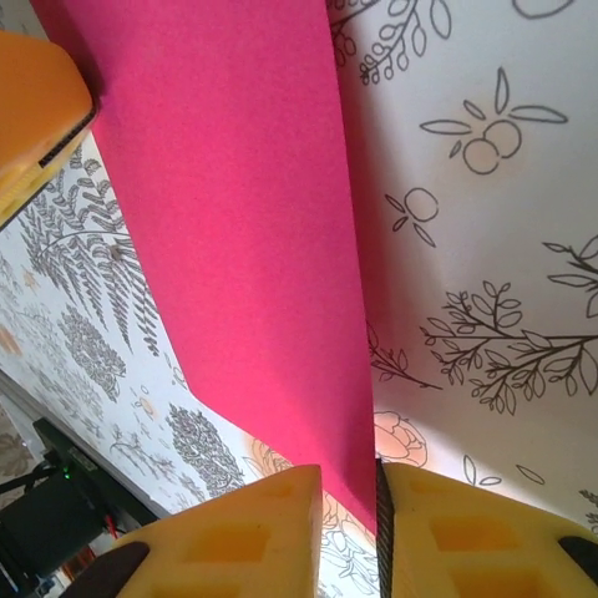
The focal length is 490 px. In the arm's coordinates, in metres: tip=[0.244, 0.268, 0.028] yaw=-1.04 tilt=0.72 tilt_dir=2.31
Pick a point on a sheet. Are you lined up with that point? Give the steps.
Sheet: pixel (242, 224)
Spot straight below the gripper: (404, 427)
Offset right in the picture ≈ -0.040 m
Offset up in the picture ≈ 0.038 m
Picture right, in the arm's axes = (cos(yaw), sin(yaw)) = (cos(-1.04), sin(-1.04)) = (0.506, -0.862)
Picture up, in the arm's axes = (-sin(yaw), cos(yaw)) = (0.862, 0.506)
Move = offset right × picture right + offset up × picture up = -0.040 × (0.506, -0.862) + 0.038 × (0.862, 0.506) = (0.013, 0.054) m
Goal = tip + move = (0.244, 0.268) + (0.013, 0.054) = (0.257, 0.322) m
Distance to move = √(0.013² + 0.054²) = 0.056 m
Lined up (within 0.02 m)? 0.056 ≥ 0.02, so no
